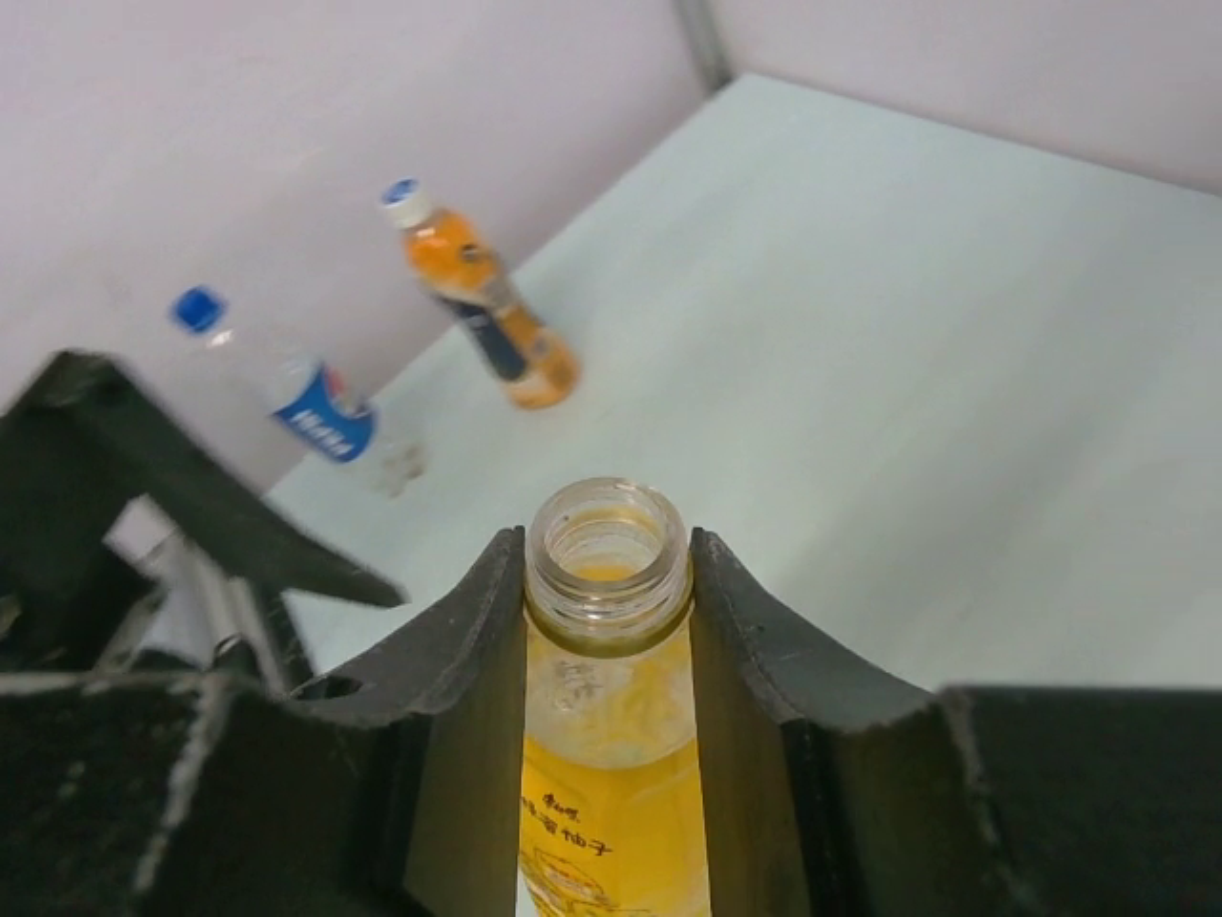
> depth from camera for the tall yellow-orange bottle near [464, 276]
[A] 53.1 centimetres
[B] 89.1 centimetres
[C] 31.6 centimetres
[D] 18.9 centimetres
A
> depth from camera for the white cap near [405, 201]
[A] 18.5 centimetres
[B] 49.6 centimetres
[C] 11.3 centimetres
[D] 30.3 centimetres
B
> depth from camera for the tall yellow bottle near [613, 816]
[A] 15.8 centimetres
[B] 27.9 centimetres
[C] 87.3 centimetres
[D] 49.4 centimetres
A
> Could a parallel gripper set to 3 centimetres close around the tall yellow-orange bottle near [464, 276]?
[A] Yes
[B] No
B
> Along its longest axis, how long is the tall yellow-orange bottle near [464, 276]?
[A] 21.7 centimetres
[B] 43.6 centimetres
A
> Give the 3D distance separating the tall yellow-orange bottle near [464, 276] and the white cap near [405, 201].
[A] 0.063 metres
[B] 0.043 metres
A
